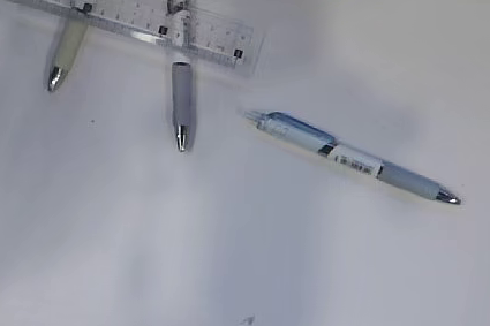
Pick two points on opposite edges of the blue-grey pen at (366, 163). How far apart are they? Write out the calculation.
Actual span ≈ 14.6 cm
Opposite edges: (249, 111), (458, 204)
Span in pixels = √((458 − 249)² + (204 − 111)²) = 229 px
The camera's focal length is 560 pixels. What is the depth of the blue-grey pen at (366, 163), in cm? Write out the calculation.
Distance from the camera = focal length × actual span / span in pixels = 560 × 14.6 / 229 = 35.7 cm
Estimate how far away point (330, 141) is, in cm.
35.9
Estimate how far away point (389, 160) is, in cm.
36.6
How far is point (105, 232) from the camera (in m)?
0.367
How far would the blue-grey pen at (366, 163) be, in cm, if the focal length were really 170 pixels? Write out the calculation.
Distance from the camera = focal length × actual span / span in pixels = 170 × 14.6 / 229 = 10.8 cm
